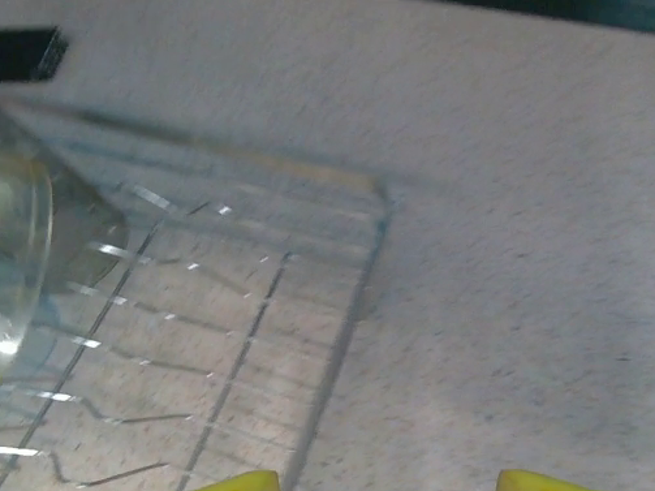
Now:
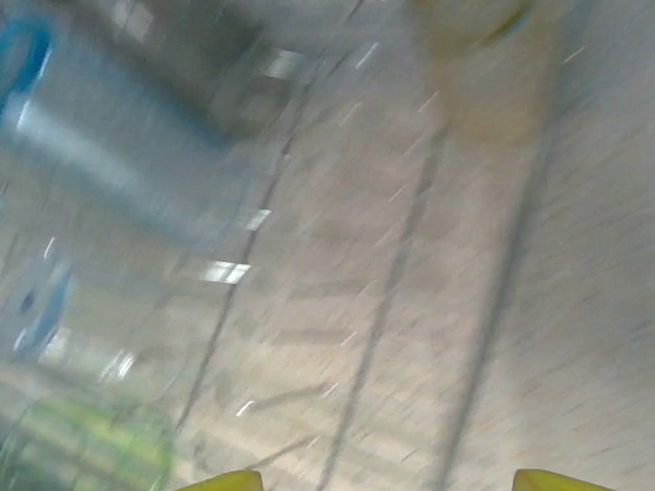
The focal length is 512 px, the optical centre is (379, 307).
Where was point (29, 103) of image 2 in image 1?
out of view
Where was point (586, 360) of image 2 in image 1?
out of view
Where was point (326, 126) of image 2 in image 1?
[152, 287]
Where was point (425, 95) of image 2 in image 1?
[250, 278]
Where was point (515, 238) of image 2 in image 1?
[312, 424]
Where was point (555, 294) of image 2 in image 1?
[340, 480]
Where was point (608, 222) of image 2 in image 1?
[387, 419]
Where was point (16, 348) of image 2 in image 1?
out of view
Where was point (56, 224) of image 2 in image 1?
out of view
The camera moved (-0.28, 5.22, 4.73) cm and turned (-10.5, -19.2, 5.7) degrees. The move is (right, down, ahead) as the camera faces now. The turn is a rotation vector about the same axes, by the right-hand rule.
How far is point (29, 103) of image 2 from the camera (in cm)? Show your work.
In image 1: out of view, so can't triangulate
Depth by eye ≈ 23.7 cm
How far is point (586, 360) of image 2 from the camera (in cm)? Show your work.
In image 1: out of view, so can't triangulate
Depth by eye ≈ 26.1 cm
